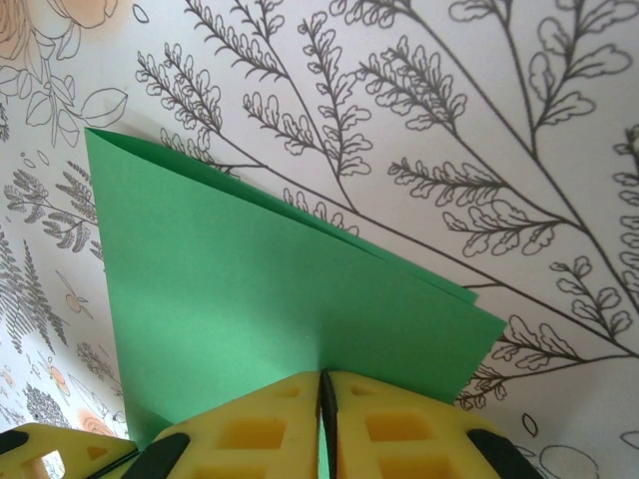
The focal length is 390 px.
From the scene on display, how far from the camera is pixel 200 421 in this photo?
0.066 m

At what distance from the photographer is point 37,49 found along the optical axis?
9.9 cm

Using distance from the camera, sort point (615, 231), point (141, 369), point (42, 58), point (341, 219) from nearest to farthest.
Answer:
point (615, 231) < point (341, 219) < point (42, 58) < point (141, 369)

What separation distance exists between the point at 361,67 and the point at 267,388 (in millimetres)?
63

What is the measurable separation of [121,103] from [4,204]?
0.091 metres

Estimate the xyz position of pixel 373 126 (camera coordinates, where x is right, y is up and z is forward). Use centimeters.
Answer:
(0.8, 1.8, 6.3)

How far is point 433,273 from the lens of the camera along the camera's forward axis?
0.222 ft

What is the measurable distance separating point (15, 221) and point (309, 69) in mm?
140

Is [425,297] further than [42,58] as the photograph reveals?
No

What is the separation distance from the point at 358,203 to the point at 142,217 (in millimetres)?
60

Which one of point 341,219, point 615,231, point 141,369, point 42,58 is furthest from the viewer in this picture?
point 141,369

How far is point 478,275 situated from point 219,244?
5.5 centimetres

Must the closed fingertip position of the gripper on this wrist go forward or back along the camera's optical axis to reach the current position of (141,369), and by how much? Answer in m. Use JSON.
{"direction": "forward", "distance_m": 0.039}

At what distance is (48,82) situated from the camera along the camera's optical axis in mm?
102

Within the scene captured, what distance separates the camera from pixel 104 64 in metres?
0.089

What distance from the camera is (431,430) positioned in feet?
0.215

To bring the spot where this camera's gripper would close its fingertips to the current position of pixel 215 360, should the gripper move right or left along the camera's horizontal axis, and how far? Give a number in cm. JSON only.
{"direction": "left", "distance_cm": 3.1}

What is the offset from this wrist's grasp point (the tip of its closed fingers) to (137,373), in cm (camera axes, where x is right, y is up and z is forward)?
(-6.6, -1.2, 4.2)

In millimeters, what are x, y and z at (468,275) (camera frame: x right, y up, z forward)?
(24, -6, 65)

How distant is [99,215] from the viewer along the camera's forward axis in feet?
0.362

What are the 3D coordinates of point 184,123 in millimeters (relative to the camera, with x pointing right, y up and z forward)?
(-30, 25, 84)

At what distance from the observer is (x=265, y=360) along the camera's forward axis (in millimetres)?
97

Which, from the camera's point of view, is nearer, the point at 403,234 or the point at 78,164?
the point at 403,234

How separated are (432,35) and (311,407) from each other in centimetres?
6.4

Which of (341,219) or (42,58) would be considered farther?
(42,58)

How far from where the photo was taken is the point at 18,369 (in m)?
0.218

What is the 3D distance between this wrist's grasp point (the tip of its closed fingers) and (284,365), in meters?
0.012
